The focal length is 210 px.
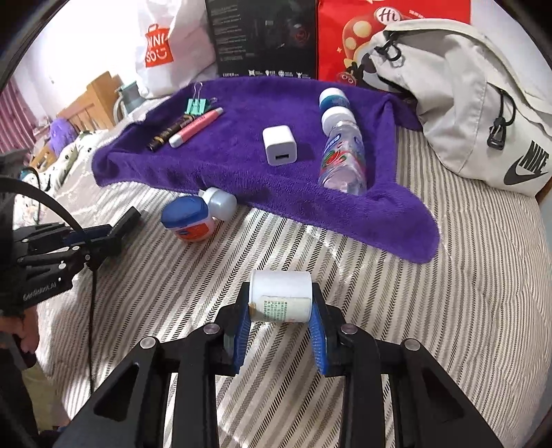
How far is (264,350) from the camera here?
117mm

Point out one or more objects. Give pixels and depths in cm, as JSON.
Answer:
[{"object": "bottle", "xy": [343, 155], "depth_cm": 13.9}, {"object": "charger", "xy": [279, 145], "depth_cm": 17.2}, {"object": "towel", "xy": [242, 172], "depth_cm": 14.3}]

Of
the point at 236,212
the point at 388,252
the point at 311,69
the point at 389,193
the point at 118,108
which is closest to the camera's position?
the point at 389,193

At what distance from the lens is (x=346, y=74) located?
0.247 metres

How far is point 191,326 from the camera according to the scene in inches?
4.99

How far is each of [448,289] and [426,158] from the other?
156 mm

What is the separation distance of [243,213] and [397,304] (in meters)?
0.137

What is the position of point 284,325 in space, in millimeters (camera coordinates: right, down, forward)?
(3, 57, 125)

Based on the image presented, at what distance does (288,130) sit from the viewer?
0.588ft

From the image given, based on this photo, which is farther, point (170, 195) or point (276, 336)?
point (170, 195)

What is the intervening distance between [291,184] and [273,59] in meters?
0.319

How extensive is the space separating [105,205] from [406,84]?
0.381 m

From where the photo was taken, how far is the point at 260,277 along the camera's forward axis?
0.106 meters

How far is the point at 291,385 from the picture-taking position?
10.4 centimetres

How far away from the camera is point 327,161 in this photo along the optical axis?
156 millimetres

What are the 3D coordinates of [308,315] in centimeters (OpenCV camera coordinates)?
(1.4, 4.0, 9.9)

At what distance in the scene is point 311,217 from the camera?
0.490 feet

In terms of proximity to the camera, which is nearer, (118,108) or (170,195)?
(170,195)
